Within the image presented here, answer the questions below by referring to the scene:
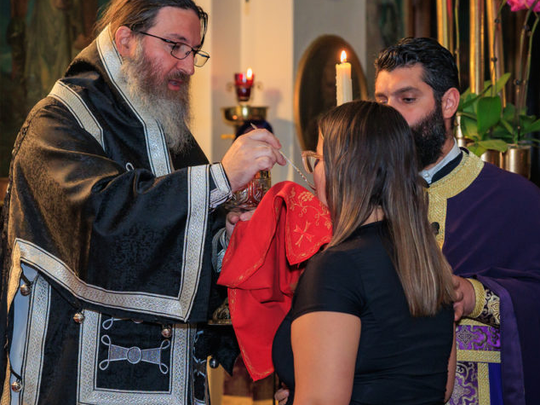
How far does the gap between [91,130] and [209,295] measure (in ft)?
1.83

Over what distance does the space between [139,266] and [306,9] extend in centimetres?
398

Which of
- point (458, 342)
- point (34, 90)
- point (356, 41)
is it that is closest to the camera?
point (458, 342)

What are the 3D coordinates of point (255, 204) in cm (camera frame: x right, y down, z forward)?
(-3, 0, 246)

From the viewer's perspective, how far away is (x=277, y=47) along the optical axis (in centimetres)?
587

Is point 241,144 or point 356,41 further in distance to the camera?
point 356,41

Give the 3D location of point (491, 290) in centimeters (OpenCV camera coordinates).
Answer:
(58, 23, 260)

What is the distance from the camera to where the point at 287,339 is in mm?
2075

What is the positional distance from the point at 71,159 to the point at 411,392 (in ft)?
3.22

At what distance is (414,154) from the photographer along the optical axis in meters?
2.04

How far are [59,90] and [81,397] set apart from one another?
81 centimetres

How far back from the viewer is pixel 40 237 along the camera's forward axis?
2.43 m

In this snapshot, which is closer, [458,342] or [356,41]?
[458,342]

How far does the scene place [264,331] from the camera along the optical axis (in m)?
2.40

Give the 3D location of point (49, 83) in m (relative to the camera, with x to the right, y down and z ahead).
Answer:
(-1.19, -0.64, 5.37)

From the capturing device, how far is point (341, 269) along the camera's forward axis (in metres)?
1.94

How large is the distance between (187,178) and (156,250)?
0.18 m

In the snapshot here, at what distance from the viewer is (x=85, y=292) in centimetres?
230

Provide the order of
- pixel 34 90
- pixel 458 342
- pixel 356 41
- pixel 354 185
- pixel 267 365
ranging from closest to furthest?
pixel 354 185 → pixel 267 365 → pixel 458 342 → pixel 34 90 → pixel 356 41

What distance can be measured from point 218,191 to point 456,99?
90cm

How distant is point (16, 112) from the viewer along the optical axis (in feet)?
17.1

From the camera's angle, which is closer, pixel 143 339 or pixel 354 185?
pixel 354 185

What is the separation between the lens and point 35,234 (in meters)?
2.44
